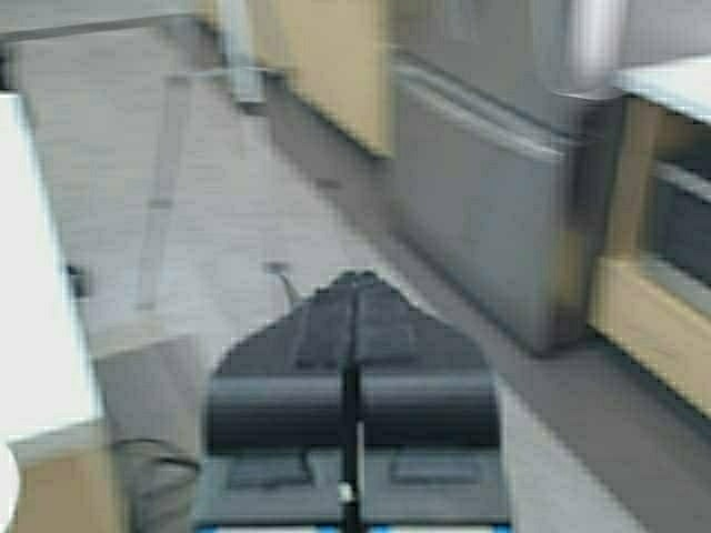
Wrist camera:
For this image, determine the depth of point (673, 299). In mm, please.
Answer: About 1623 mm
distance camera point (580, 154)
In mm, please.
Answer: About 1609 mm
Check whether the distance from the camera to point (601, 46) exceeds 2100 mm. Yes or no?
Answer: No
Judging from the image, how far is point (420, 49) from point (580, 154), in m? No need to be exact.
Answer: About 0.61 m
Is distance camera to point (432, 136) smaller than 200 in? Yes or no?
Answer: Yes
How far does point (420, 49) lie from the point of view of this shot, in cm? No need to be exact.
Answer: About 198 cm
